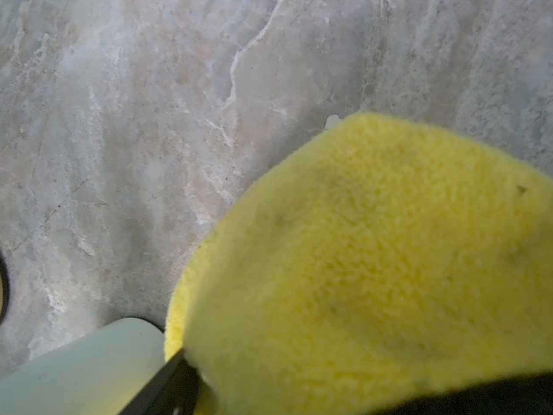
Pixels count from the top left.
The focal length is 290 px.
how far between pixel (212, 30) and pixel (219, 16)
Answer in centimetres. 0.7 cm
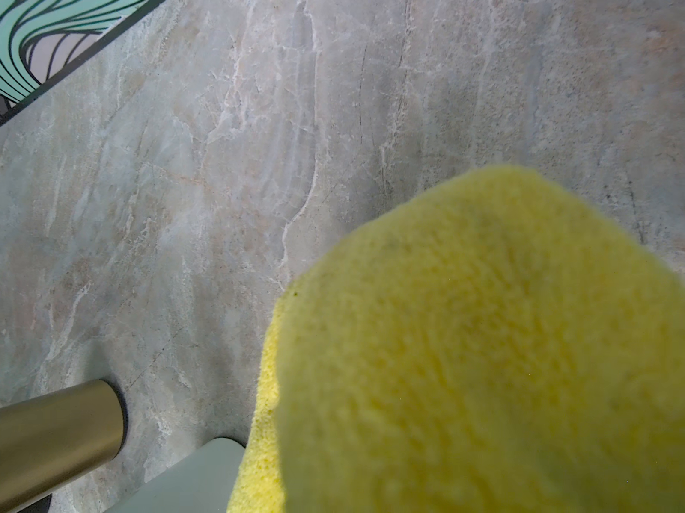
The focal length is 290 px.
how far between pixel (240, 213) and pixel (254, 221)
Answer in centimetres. 1.4 cm
